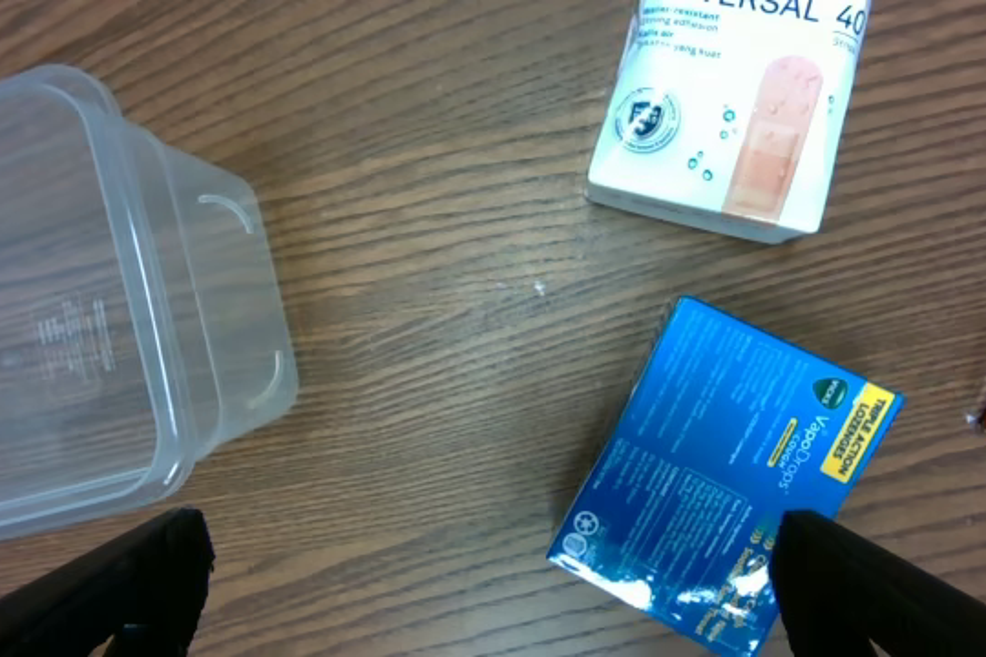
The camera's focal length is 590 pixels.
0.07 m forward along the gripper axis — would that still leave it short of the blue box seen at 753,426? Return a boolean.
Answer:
True
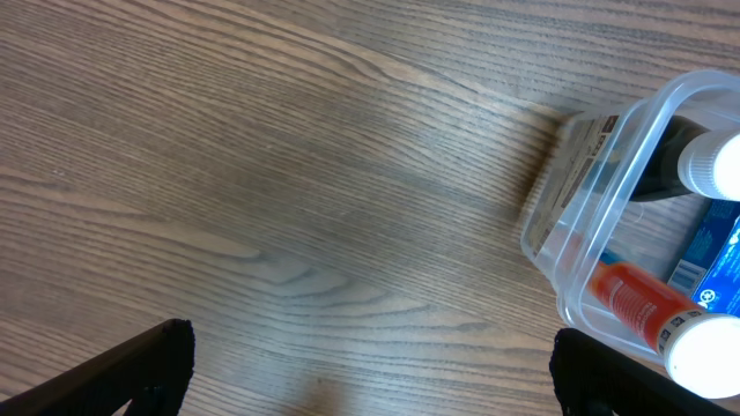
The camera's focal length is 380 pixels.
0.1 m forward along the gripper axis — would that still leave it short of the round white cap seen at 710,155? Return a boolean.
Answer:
False
